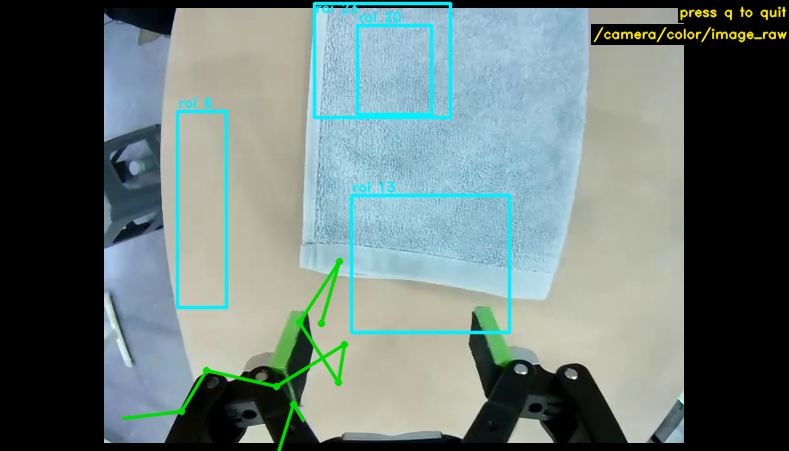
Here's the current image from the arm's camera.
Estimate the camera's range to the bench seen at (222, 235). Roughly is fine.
About 20cm
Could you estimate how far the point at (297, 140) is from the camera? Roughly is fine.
About 19cm
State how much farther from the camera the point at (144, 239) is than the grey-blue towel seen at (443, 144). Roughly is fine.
About 91cm
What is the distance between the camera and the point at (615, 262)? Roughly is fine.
About 21cm
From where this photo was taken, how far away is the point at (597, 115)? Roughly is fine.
About 18cm
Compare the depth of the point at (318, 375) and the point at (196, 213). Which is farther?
The point at (318, 375)
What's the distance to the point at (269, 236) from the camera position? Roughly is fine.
About 20cm
